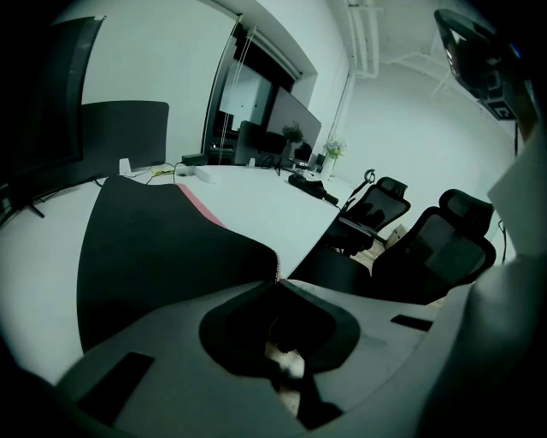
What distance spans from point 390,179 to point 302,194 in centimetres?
128.5

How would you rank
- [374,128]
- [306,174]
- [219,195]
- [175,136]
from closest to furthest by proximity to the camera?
[219,195]
[175,136]
[306,174]
[374,128]

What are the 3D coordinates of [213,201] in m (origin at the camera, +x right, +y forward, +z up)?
(-0.156, 0.322, 0.047)

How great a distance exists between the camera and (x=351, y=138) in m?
1.984

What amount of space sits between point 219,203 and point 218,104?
0.872 metres

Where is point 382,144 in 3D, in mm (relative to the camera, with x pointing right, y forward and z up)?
(1999, 1721, 1365)

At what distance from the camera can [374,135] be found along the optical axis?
5.711ft

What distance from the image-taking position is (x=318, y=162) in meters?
1.751

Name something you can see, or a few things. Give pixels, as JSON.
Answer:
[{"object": "black mat", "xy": [163, 248]}]

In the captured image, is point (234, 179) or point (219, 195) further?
point (234, 179)

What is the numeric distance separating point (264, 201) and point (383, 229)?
119.81 inches

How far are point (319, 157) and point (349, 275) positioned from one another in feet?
5.278

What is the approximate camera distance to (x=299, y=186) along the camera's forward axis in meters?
0.647

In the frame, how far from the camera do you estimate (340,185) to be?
144.3 cm

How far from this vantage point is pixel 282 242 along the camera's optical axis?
25.9cm

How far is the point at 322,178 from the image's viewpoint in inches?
40.84

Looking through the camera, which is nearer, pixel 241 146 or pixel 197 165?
pixel 197 165

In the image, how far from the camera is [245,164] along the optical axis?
2.612 feet
